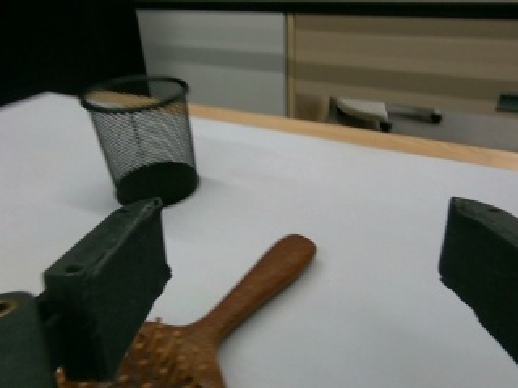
If the robot picked up the handle at <284, 262> and carried it over to the brush at <169, 359>, would it move up or down in the image?
down
Determine whether the brush at <169, 359> is down or up from the cup at <152, 178> in the image.
down
Does the cup at <152, 178> lie closer to the camera than the brush at <169, 359>, or farther from it?
farther
Can you tell me if the handle at <284, 262> is too wide for a gripper that opens to 9 millimeters? Write 1 for yes and 0 for no.
1
In terms of the image's left and right, which way does the handle at <284, 262> go to reach the brush at <169, 359>?
left
Taking the cup at <152, 178> as the fixed target, in which direction, right or left, must the handle at <284, 262> travel within the frame?
left
